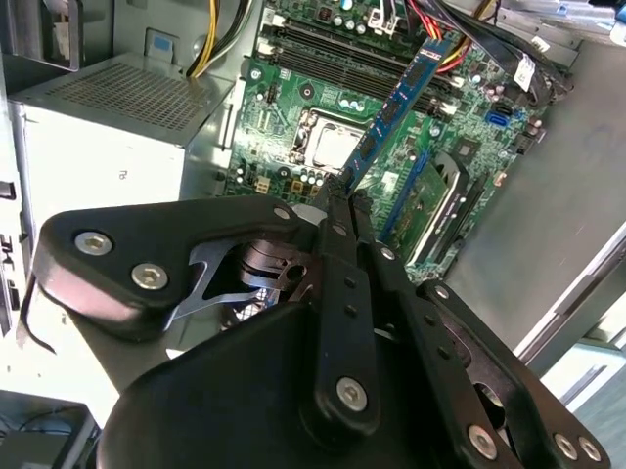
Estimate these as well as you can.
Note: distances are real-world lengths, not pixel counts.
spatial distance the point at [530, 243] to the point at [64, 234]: 13 inches.
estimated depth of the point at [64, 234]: 3 inches.
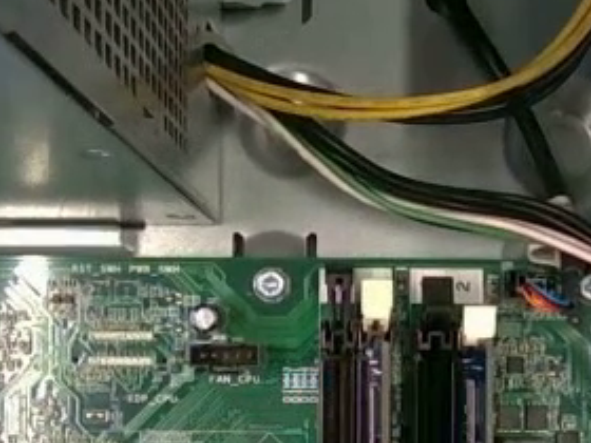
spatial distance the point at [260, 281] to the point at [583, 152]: 3 inches.
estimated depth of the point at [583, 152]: 8 inches.
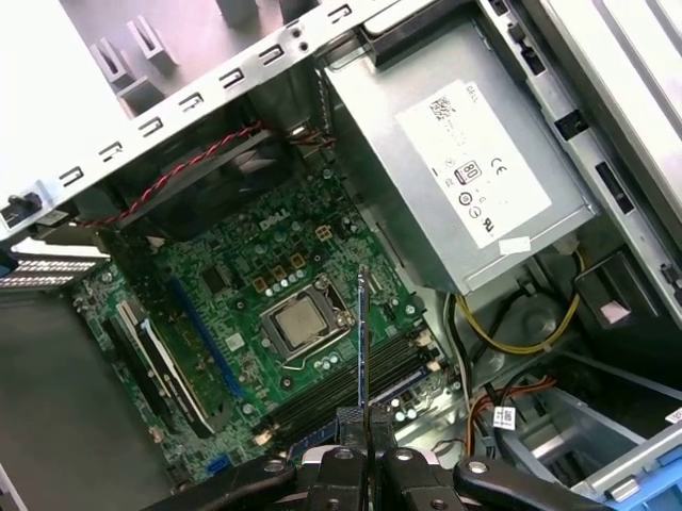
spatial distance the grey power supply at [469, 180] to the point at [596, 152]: 2 inches.
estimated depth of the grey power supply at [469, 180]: 8 inches.
